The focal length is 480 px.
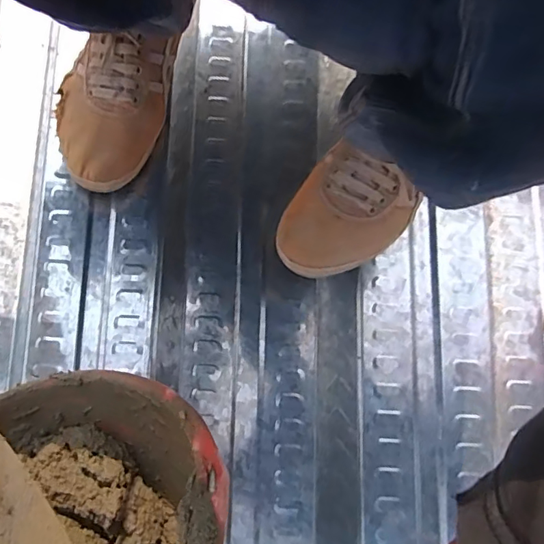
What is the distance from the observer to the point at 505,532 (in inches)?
7.31

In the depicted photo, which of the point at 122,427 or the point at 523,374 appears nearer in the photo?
the point at 122,427

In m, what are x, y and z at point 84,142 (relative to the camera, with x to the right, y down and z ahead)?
(-0.180, -0.123, 0.451)

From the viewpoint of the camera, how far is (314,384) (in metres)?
0.513

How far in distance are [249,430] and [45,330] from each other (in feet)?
0.758

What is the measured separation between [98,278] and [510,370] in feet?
1.446

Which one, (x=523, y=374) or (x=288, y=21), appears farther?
(x=523, y=374)

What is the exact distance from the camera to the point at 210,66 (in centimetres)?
60.0

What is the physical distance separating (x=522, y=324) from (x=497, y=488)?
0.405 meters

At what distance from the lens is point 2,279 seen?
1.588ft

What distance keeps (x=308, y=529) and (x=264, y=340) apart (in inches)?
7.70

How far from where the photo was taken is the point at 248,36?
616 millimetres

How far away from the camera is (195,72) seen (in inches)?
23.24

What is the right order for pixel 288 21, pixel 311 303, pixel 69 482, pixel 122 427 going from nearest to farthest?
pixel 69 482
pixel 122 427
pixel 288 21
pixel 311 303

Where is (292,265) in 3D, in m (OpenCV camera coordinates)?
(0.016, -0.004, 0.486)

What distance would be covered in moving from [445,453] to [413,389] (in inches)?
2.54

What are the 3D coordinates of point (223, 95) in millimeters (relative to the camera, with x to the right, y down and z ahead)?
(-62, -203, 593)

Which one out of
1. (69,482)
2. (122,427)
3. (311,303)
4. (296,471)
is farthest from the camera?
(311,303)

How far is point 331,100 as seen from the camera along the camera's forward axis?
59.2 cm

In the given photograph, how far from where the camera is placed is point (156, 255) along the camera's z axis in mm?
474

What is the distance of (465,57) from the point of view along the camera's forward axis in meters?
0.237

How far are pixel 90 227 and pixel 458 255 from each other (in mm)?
367

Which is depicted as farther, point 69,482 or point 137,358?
point 137,358
